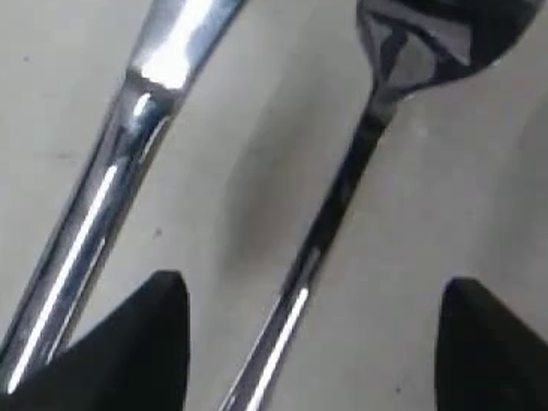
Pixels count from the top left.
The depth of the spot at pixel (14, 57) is 134 mm.
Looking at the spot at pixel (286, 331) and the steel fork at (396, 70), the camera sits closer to the steel fork at (396, 70).
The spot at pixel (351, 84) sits 128 mm from the camera.
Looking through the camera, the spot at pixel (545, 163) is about 128 mm away.
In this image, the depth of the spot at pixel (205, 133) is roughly 134 mm.
